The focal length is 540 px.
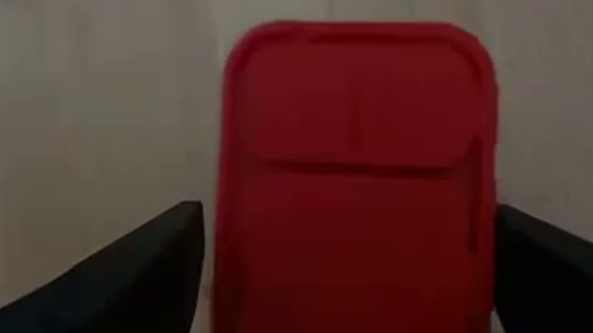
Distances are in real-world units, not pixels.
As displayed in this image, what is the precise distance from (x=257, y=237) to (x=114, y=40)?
0.392 feet

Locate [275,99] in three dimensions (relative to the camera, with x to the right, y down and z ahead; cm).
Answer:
(-0.3, -1.1, 8.4)

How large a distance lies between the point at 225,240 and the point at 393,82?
36 millimetres

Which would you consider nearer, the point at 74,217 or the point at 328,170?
the point at 328,170

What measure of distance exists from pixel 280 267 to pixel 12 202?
13.4 cm

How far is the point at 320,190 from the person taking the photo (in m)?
0.083

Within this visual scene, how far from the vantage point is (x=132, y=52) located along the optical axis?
0.578ft

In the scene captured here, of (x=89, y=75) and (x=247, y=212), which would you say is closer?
(x=247, y=212)

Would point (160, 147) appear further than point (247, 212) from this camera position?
Yes

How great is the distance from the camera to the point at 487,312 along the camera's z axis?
83 mm

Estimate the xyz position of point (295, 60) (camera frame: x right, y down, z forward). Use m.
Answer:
(0.000, -0.017, 0.084)

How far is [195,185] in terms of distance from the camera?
173 mm

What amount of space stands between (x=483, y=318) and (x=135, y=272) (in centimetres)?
5.2

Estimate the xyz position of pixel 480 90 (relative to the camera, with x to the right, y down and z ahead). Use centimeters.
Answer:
(2.8, -1.1, 8.1)

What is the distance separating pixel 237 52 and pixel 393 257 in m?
0.040

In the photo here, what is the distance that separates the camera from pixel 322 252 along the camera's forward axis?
84 mm

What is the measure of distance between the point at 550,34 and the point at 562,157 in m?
0.037

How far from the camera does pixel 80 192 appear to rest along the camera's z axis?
17.8cm

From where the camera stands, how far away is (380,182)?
8.2cm

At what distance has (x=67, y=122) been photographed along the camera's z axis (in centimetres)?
17.9

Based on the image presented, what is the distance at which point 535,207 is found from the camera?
160mm
